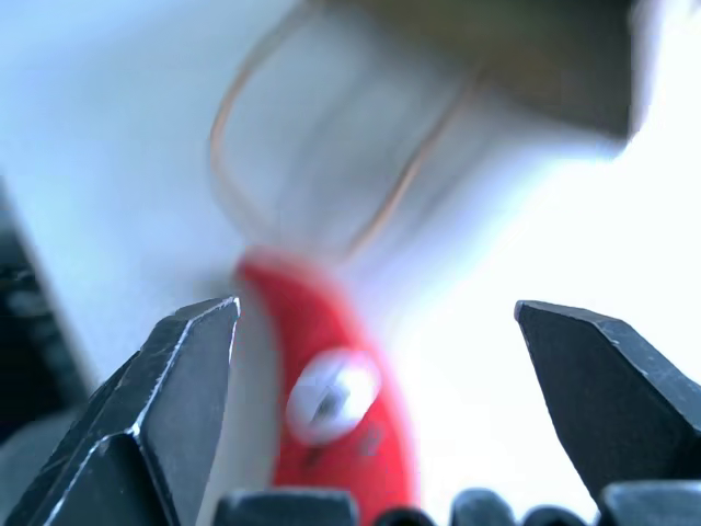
**Question:** What is the depth value of the spot at [123, 309]? Roughly is fine.
**Answer:** Somewhere near 168 mm.

**Question:** Let me know the depth of the spot at [659, 354]. Roughly is fine.
**Answer:** About 69 mm from the camera.

**Question:** How far into the scene is the spot at [541, 319], counting from the camera? Roughly is fine.
**Answer:** The camera is 95 mm from the spot at [541, 319].

**Question:** depth of the chili near [328, 399]
Roughly is fine.
**Answer:** Maybe 126 mm.

